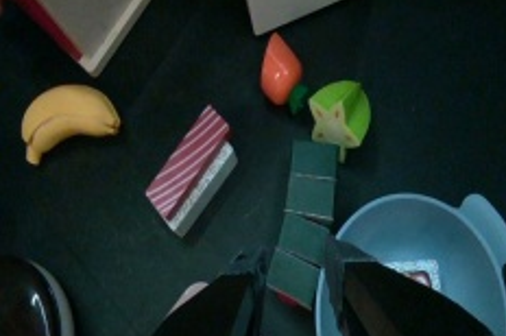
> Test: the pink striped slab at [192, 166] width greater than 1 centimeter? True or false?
true
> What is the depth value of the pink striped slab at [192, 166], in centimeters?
I'd estimate 28.2 centimeters.
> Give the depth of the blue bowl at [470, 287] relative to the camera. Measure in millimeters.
It's roughly 239 millimeters from the lens.
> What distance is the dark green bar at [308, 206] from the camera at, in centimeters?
Somewhere near 25.7 centimeters.
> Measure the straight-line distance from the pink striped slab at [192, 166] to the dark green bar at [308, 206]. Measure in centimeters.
I'd say 9.9 centimeters.
